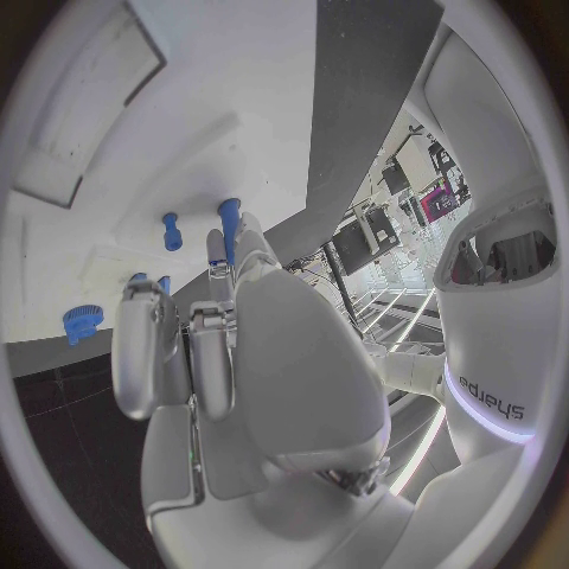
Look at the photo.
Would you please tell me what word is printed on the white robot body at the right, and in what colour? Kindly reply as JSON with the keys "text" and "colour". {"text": "sharpa", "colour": "black"}
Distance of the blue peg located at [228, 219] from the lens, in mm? It's about 121 mm away.
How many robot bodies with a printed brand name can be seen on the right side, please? Just one.
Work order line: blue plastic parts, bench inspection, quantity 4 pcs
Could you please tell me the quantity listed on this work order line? The quantity listed is 4 pcs.
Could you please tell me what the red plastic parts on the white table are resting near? The plastic parts on the white table are actually blue, not red, and they are near the robot's fingers.
